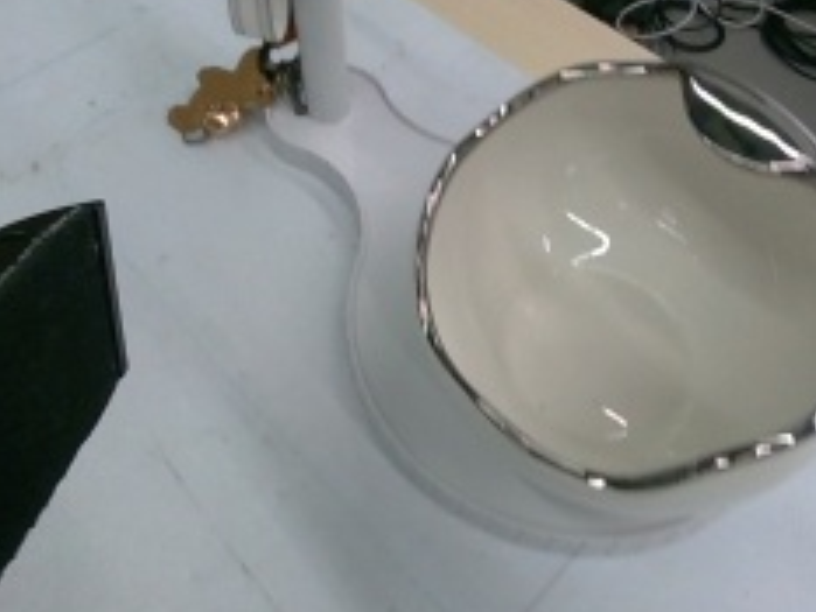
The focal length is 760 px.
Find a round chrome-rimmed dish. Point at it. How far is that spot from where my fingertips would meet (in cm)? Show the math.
Where the fingertips would meet: pixel (457, 257), depth ≈ 11.2 cm
Round chrome-rimmed dish: pixel (642, 215), depth ≈ 25.9 cm
Ahead = object depth − fingertip depth = 25.9 − 11.2 = 14.7 cm
Right of the fingertips ≈ 7.5 cm
Down from the fingertips ≈ -0.3 cm
Total distance = √(ahead² + right² + down²) = √(14.7² + 7.5² + (-0.3)²) = 16.5 cm
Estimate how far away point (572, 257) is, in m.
0.268
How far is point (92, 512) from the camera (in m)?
0.254
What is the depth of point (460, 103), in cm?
37.0
